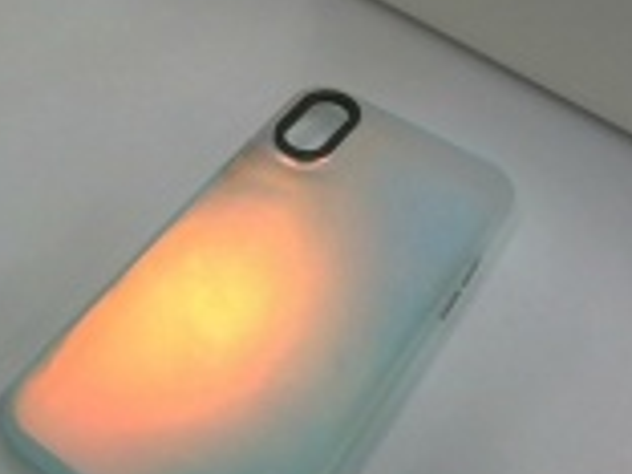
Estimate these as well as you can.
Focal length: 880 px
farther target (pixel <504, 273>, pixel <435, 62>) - pixel <435, 62>
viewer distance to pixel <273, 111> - 28.1 cm
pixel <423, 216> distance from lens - 25.8 cm
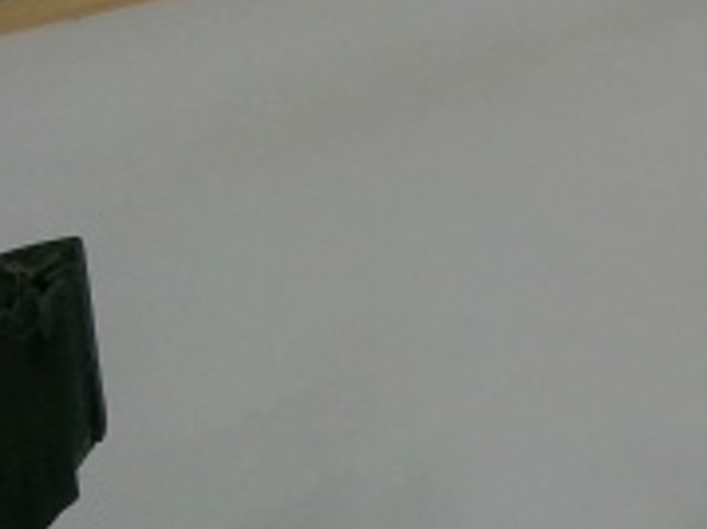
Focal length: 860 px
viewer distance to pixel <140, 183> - 30.5 cm
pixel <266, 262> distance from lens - 26.8 cm
